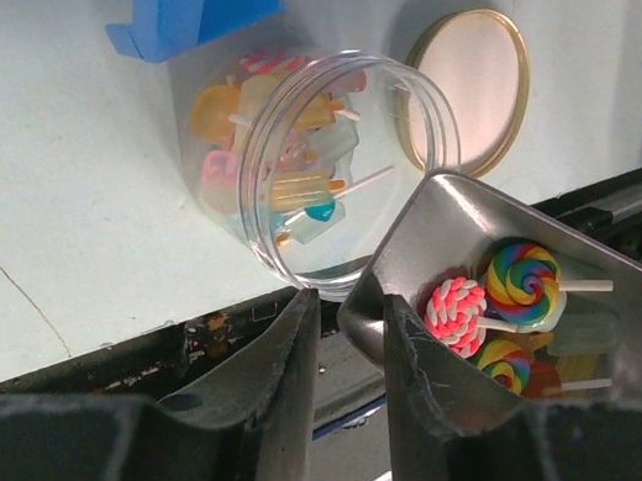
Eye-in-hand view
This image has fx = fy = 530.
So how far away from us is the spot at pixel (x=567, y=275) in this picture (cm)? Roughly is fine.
Estimated at 18 cm.
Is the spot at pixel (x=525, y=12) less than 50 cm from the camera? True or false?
true
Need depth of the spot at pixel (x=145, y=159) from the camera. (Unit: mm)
The spot at pixel (x=145, y=159) sits about 196 mm away.
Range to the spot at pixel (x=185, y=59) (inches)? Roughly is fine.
8 in or so.
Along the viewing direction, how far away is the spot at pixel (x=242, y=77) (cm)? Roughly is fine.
That's 19 cm.
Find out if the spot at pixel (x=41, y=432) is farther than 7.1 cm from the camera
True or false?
false
